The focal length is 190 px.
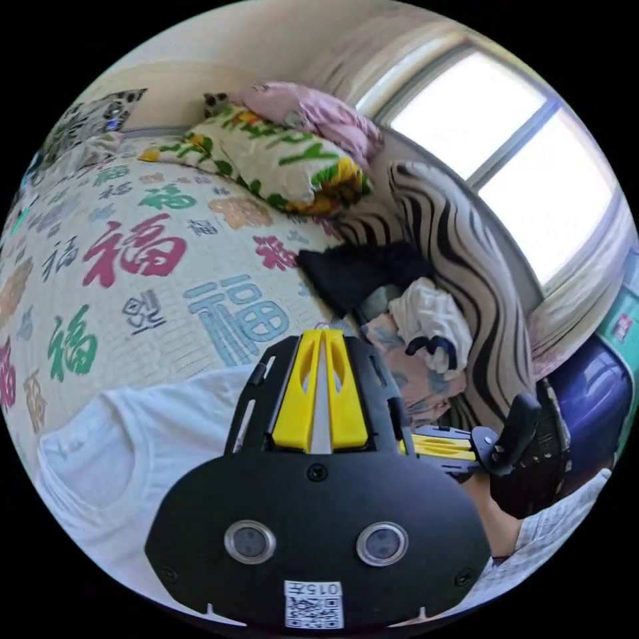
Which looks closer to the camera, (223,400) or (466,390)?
(223,400)

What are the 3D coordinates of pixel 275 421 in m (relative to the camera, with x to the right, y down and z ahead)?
(-0.019, 0.037, 0.066)

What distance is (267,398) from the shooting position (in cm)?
7.4

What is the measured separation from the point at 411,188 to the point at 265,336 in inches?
24.36

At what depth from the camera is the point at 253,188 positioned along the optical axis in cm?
50.7

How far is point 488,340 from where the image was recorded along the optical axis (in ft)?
1.076

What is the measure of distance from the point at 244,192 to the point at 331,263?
1.362 ft

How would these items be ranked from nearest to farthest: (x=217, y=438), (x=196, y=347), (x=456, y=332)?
1. (x=217, y=438)
2. (x=196, y=347)
3. (x=456, y=332)

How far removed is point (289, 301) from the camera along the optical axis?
354 mm

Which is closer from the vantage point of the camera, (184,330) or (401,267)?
(184,330)

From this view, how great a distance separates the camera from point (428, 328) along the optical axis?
0.314m

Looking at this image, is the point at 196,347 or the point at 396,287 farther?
the point at 396,287

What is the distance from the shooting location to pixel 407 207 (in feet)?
1.615

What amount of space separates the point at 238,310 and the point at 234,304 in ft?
0.042

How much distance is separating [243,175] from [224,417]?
28.32 inches

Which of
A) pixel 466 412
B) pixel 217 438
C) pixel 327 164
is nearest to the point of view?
pixel 217 438

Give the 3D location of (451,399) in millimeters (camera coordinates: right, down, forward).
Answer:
(353, 200, 417)

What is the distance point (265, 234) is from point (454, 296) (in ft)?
1.651

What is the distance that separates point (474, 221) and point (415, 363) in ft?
1.590

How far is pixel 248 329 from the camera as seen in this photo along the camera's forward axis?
0.897 ft

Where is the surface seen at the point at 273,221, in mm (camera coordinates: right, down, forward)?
(-147, -309, 489)

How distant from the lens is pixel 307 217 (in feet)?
2.060

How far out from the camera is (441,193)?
42.3 centimetres
